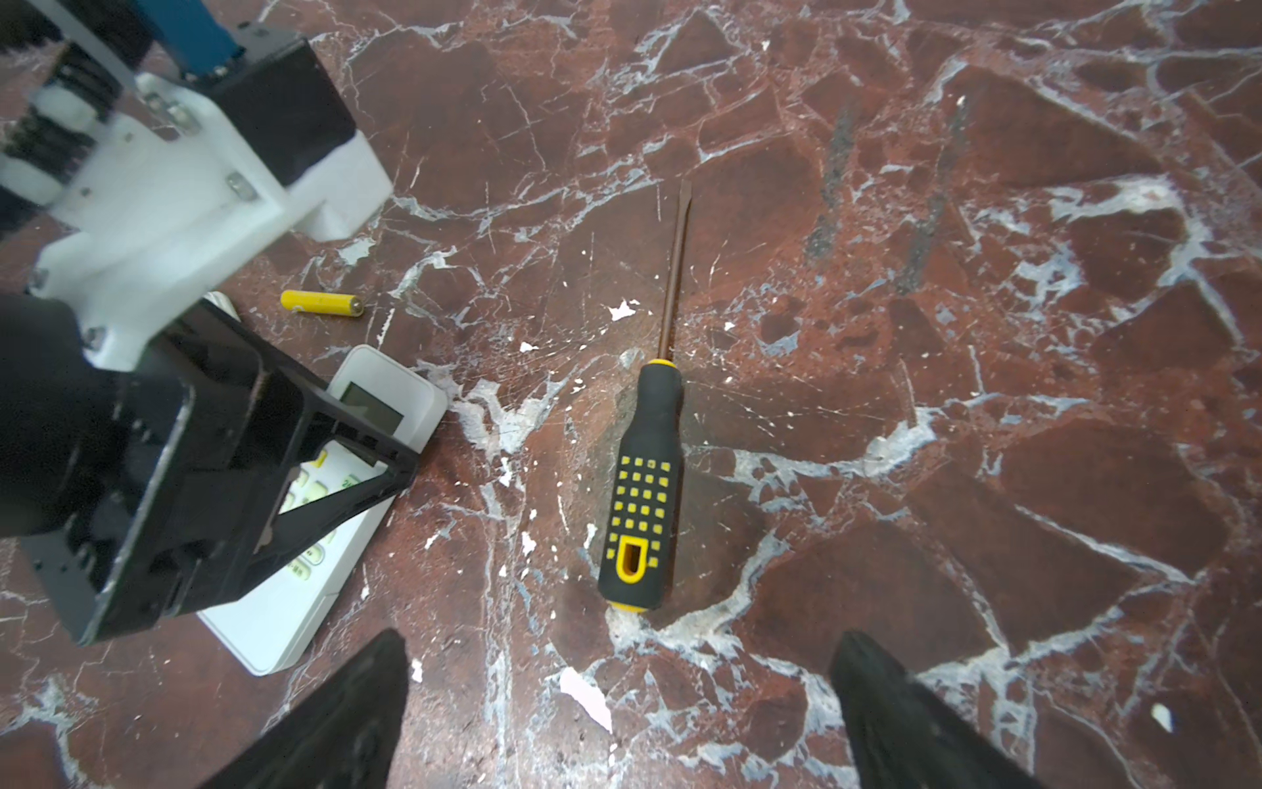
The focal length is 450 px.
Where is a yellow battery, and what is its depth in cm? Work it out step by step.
Location: (296, 300)
Opposite edges: (280, 299), (362, 306)
Apparent span = √((362 - 280)² + (306 - 299)²) = 82 px
Real span ≈ 4.6 cm
Distance = focal length · real span / apparent span = 450 · 4.6 / 82 = 25.2 cm
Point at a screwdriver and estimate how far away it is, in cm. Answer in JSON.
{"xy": [633, 584], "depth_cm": 16.2}
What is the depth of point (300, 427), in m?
0.13
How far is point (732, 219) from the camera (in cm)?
22.3
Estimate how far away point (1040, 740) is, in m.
0.16
